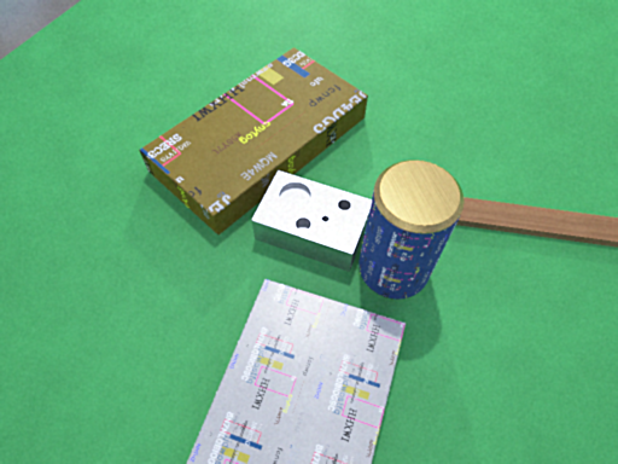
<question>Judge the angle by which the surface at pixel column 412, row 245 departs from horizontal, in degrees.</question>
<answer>about 90 deg</answer>
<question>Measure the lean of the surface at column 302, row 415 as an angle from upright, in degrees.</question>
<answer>about 90 deg</answer>
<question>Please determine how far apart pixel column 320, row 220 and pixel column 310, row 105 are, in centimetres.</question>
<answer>about 15 cm</answer>
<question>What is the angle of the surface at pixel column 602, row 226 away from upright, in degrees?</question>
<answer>about 90 deg</answer>
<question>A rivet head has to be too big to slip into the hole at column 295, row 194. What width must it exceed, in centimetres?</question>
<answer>about 3 cm</answer>
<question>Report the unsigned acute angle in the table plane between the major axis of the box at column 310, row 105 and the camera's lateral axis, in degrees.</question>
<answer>about 46 deg</answer>
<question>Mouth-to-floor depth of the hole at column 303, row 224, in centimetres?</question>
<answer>about 1 cm</answer>
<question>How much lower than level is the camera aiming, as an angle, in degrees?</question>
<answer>about 58 deg</answer>
